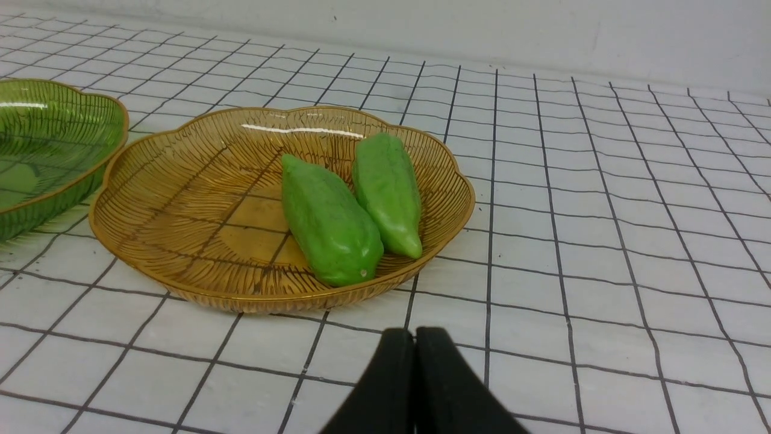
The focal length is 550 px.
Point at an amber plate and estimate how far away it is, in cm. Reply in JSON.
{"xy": [185, 216], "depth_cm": 39.5}
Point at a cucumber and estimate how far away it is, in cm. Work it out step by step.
Position in the image: (333, 228)
Edges: (293, 235), (356, 201)
Size in the image = sqrt((356 - 293)^2 + (235 - 201)^2) = 72 px
True size: about 4.6 cm
Depth = focal length * true size / size in the image = 550 * 4.6 / 72 = 35.1 cm
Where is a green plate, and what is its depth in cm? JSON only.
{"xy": [62, 124], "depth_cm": 48.4}
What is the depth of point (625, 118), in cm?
61.1
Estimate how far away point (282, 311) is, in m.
0.33
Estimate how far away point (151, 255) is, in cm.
34.8
